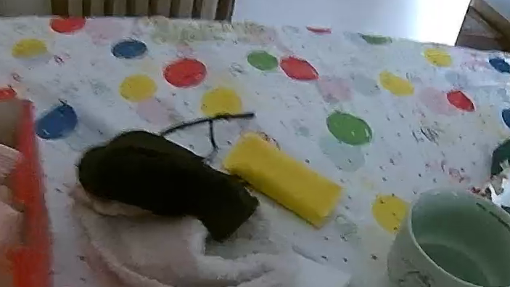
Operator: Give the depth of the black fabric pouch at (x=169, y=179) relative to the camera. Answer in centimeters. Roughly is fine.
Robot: ~34 cm
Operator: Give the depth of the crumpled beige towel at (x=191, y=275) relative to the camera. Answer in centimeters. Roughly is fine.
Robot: ~30 cm
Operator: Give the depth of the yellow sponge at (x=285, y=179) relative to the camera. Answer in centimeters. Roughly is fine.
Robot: ~42 cm
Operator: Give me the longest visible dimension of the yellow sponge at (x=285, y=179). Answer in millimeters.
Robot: ~95 mm
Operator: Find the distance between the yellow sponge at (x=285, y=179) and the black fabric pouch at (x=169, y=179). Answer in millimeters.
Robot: ~106 mm
